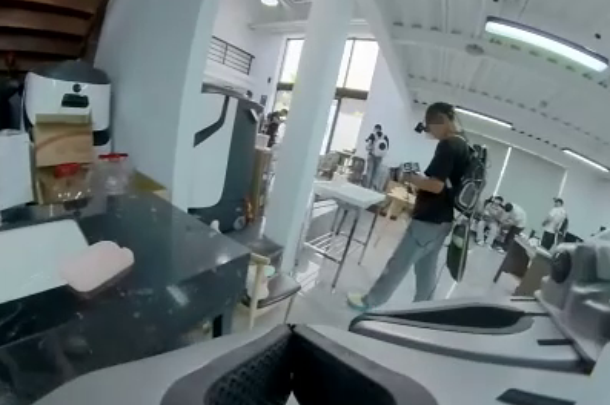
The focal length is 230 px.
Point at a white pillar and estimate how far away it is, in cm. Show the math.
Pixel: (312, 115)
Endpoints: (290, 105), (328, 113)
Size in pixels = √((328 - 290)² + (113 - 105)²) = 39 px
Real size ≈ 28.2 cm
Distance from the camera = focal length × real size / size in pixels = 230 × 28.2 / 39 = 166.3 cm
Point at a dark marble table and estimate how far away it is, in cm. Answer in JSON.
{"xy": [159, 247], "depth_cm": 46.5}
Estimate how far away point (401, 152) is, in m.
5.423
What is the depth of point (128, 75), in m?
1.204
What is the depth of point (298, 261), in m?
2.290
